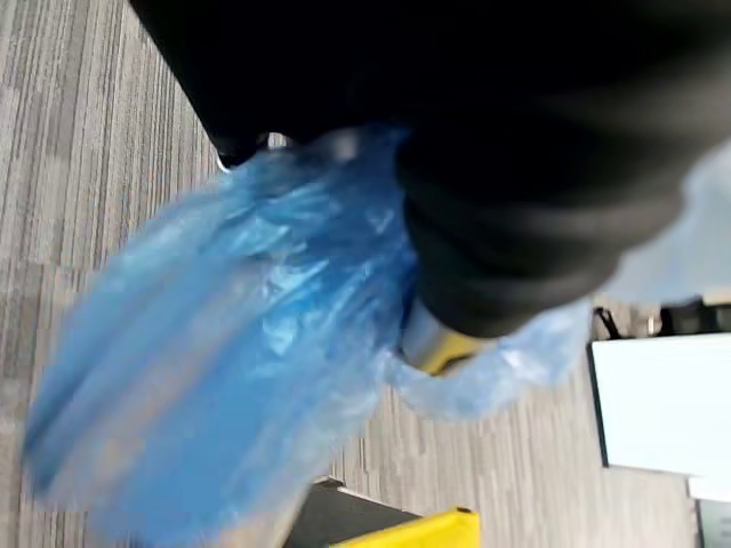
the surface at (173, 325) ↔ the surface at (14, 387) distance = 24.5 inches
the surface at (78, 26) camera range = 24.0 inches
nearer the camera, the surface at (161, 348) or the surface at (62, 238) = the surface at (161, 348)
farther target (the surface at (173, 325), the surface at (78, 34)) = the surface at (78, 34)
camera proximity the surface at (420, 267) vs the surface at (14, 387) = the surface at (420, 267)
